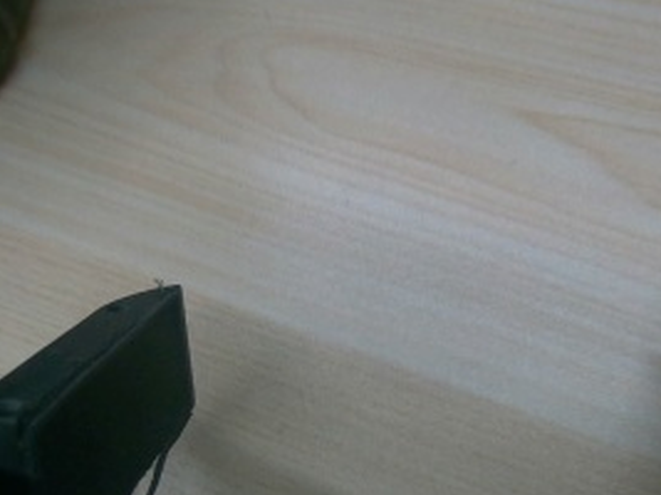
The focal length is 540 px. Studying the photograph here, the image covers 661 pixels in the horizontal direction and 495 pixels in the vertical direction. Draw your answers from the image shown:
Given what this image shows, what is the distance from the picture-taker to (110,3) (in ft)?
0.56

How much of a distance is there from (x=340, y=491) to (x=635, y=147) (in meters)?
0.10

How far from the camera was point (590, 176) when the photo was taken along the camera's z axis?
11.7 cm

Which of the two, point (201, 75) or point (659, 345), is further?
point (201, 75)

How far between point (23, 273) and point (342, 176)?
73mm

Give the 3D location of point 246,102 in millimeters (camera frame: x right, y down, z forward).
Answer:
(-21, -37, 143)

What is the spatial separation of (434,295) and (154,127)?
0.08 m

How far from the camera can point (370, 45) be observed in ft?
0.48

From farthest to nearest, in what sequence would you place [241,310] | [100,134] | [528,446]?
[100,134] → [241,310] → [528,446]

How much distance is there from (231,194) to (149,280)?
2.6 cm

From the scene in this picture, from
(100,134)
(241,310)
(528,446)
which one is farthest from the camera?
(100,134)

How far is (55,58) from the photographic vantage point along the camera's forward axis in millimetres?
162

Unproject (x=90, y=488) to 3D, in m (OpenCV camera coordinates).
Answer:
(-0.027, 0.027, 0.064)

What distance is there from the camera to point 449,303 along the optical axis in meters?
0.11

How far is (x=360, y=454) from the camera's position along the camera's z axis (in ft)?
0.31

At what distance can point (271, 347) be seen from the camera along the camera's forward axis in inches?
4.28

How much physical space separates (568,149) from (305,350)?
7.6 centimetres

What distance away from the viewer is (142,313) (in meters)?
0.08

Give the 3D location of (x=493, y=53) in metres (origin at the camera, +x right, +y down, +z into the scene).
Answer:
(0.043, -0.052, 0.140)

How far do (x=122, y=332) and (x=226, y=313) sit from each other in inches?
1.72

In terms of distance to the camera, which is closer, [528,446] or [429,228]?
[528,446]

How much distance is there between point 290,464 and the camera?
9.7 cm

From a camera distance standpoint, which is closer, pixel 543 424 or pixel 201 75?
pixel 543 424
